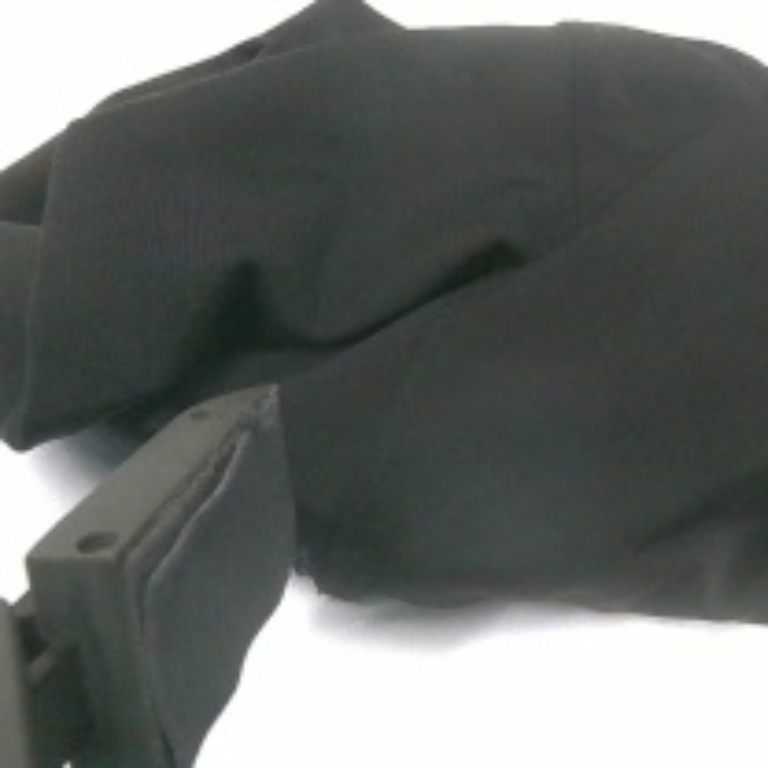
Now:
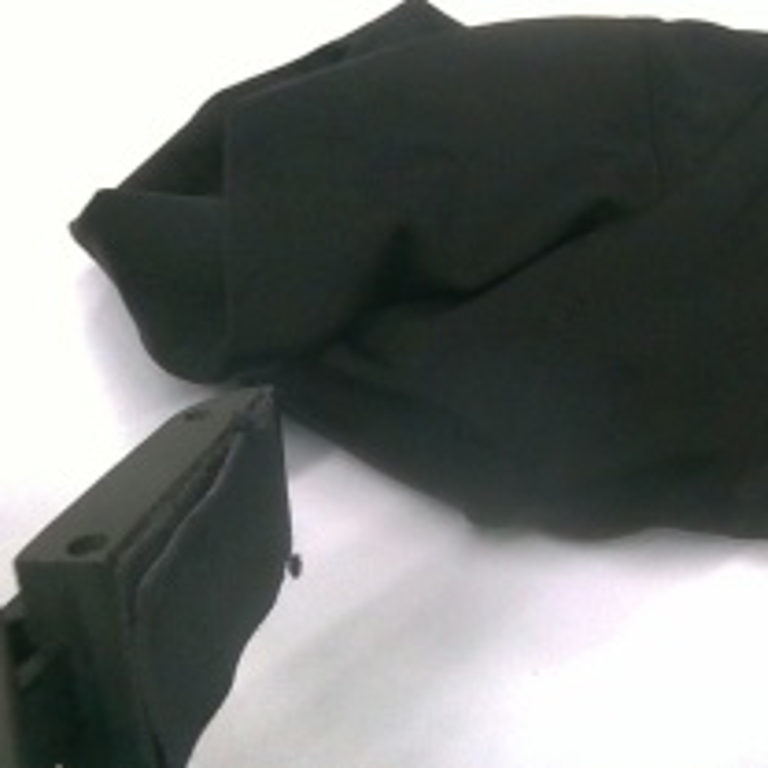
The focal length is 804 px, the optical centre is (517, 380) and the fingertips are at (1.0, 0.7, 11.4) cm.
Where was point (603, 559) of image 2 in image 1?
[495, 630]
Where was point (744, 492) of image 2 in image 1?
[651, 559]
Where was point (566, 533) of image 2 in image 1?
[436, 607]
